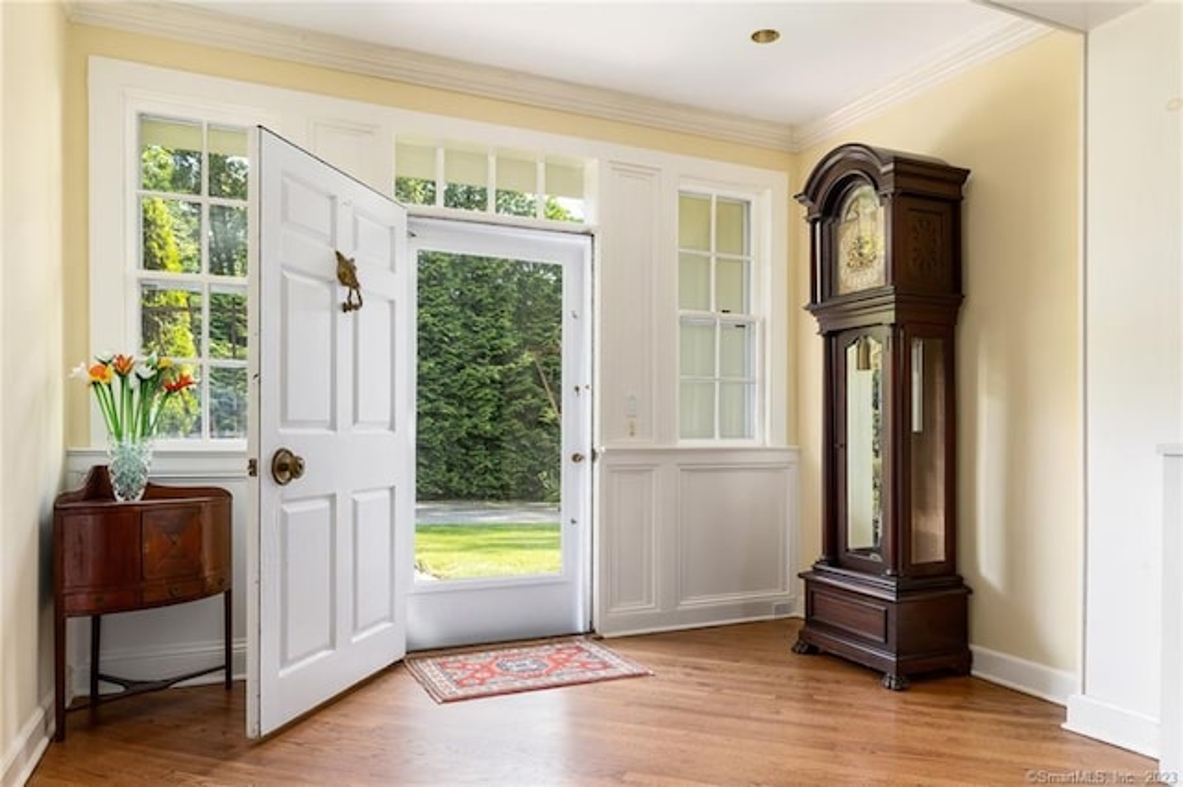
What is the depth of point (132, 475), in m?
3.086
